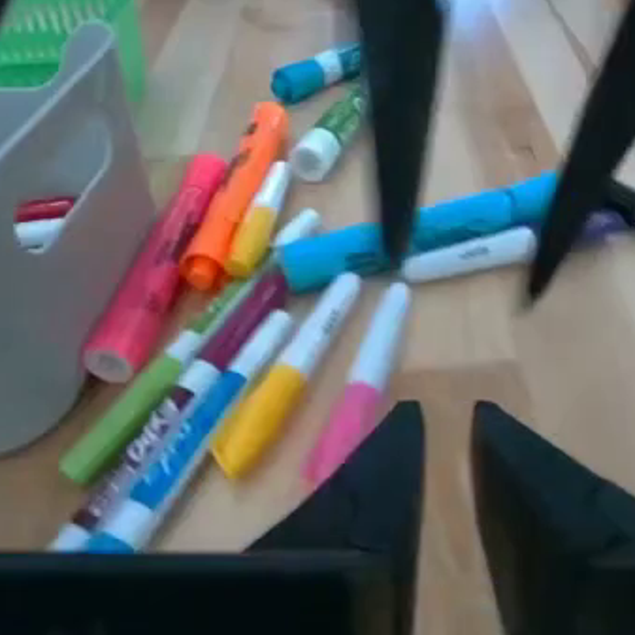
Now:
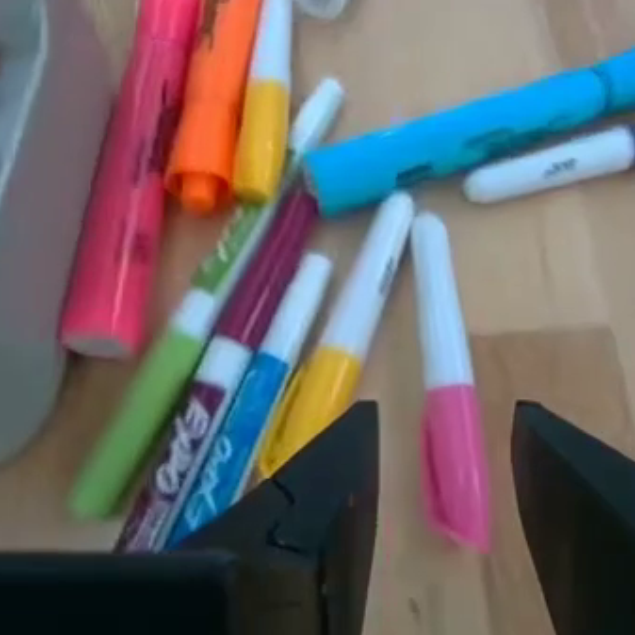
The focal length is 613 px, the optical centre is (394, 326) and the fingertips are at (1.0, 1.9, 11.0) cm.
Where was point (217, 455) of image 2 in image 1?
[177, 435]
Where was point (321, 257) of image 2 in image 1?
[284, 312]
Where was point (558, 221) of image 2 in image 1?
[479, 294]
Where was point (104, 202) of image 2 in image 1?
[132, 278]
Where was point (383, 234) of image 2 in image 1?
[332, 295]
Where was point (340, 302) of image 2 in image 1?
[294, 339]
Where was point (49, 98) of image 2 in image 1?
[105, 197]
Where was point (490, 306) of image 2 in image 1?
[415, 351]
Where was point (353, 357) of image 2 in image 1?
[298, 372]
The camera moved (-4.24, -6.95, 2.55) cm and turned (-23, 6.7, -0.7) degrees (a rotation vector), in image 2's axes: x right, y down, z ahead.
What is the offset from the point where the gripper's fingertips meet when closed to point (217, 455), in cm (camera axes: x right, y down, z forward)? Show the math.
Same point in image 1: (177, 435)
Lens distortion: small
Corrected for the turn = (177, 435) rotated by (23, -6.7, 0.7) degrees = (89, 181)
Shift in y = 181 - 455 = -274 px
Pixels from centre = 181 - 326 = -145 px
Depth = (focal length * move down - pixels from centre * move ahead) / shift = (613 * (-6.95) - (-145) * 2.55) / (-274) = (-4260.35 - (-369.75)) / (-274) = -3890.6 / (-274) = 14.2 cm
Right of the camera = (x - centre x) * depth / focal length = (217 - 394) * 14.2 / 613 = -4.1 cm
Down from the camera = (y - centre y) * depth / focal length = (455 - 326) * 14.2 / 613 = 3.0 cm
From the fingertips = (right, down, depth) - fingertips = (-4.1, 3.0, 14.2) - (1.0, 1.9, 11.0) = (-5.1, 1.1, 3.2) cm
Between the fingers? no
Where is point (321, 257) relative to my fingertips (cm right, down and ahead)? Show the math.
Same point in image 1: (284, 312)
Lens distortion: small
Corrected for the turn = (284, 312) rotated by (23, -6.7, 0.7) degrees = (194, 42)
Shift in y = 42 - 257 = -215 px
Pixels from centre = 42 - 326 = -284 px
Depth = (focal length * move down - pixels from centre * move ahead) / shift = (613 * (-6.95) - (-284) * 2.55) / (-215) = (-4260.35 - (-724.2)) / (-215) = -3536.15 / (-215) = 16.4 cm
Right of the camera = (x - centre x) * depth / focal length = (321 - 394) * 16.4 / 613 = -2.0 cm
Down from the camera = (y - centre y) * depth / focal length = (257 - 326) * 16.4 / 613 = -1.8 cm
From the fingertips = (right, down, depth) - fingertips = (-2.0, -1.8, 16.4) - (1.0, 1.9, 11.0) = (-3.0, -3.7, 5.4) cm
Between the fingers? no
